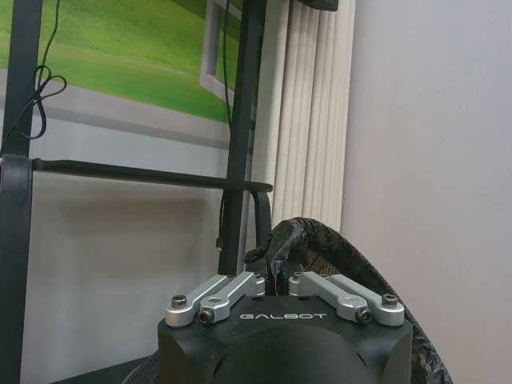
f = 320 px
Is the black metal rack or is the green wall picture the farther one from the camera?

green wall picture

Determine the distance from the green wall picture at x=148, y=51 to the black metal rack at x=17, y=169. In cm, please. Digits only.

50.2

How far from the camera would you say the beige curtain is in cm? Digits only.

102.3

